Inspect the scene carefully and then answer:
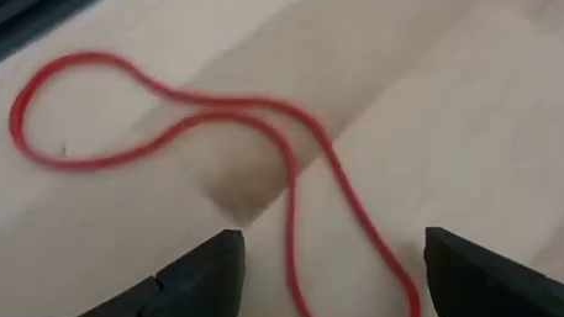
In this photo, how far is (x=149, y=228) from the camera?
10.9 cm

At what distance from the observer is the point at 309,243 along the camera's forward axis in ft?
0.361

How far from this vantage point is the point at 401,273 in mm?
109

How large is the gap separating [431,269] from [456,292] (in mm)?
13

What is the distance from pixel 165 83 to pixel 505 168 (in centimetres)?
10.9

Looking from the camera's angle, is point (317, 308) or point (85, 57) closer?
point (317, 308)

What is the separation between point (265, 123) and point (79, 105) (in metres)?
0.056

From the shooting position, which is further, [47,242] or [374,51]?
[374,51]

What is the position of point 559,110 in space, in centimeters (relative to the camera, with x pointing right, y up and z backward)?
(9.4, 1.6, -13.2)

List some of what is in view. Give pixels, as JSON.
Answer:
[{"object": "red-orange rubber band", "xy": [291, 204]}]

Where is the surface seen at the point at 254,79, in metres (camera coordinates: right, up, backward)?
(-0.009, 0.025, -0.128)

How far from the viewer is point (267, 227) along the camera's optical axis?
11.1cm

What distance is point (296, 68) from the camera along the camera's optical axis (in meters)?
0.131

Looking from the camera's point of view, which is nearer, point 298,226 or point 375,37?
point 298,226

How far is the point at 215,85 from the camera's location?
4.97 inches

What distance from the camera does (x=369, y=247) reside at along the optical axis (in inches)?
4.35

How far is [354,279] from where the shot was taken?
0.107 metres

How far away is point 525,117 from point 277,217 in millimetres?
89
